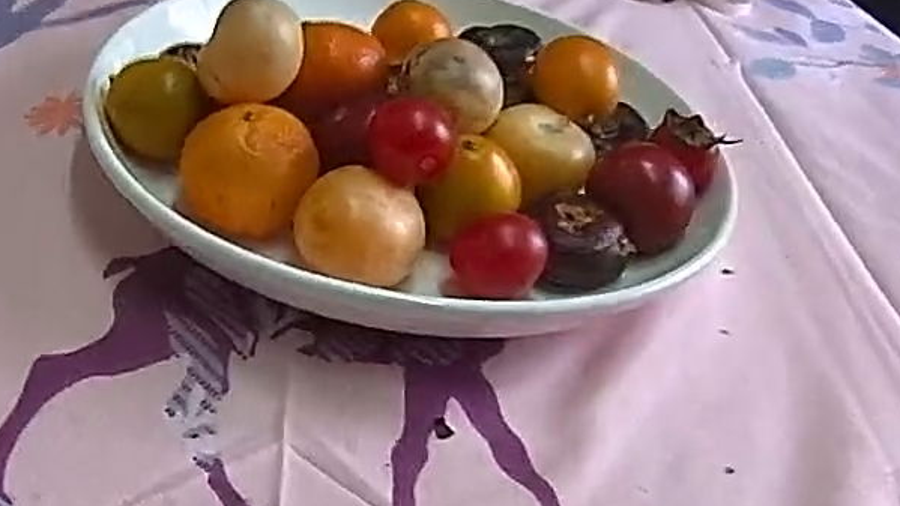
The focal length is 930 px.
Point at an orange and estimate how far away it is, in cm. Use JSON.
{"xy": [247, 149], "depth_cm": 29.2}
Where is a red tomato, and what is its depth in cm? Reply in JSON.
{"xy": [496, 254], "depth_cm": 29.4}
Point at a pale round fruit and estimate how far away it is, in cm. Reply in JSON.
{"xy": [251, 48], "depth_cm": 30.1}
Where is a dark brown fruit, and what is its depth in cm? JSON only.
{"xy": [583, 240], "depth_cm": 31.0}
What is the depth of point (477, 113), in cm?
32.8
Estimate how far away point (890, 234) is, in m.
0.397
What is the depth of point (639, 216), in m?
0.325
